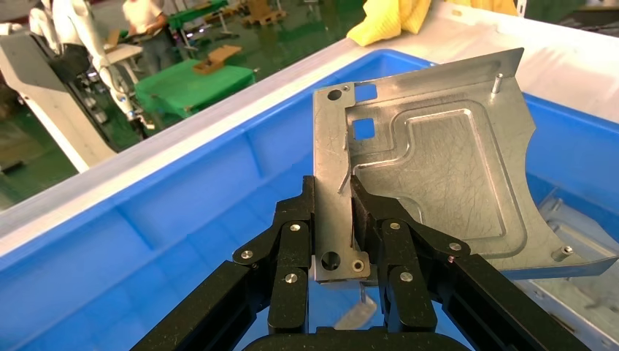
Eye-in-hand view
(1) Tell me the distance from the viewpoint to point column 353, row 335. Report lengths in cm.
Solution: I'd say 7.2cm.
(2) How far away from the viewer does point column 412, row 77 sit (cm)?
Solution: About 20.0cm from the camera.
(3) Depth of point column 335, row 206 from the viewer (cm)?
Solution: About 16.0cm from the camera.
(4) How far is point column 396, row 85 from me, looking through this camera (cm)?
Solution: About 20.1cm from the camera.
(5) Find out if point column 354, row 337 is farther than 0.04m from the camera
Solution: Yes
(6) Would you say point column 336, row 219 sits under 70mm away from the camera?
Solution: No
